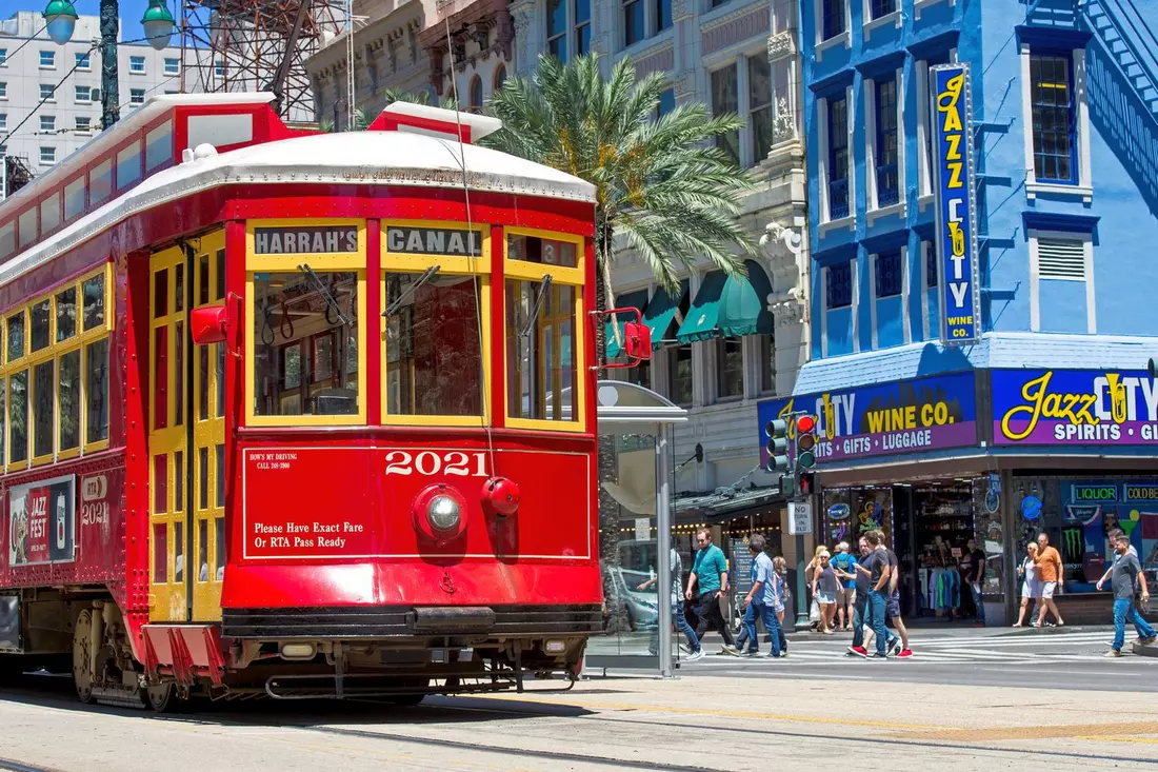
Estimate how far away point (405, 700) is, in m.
14.66
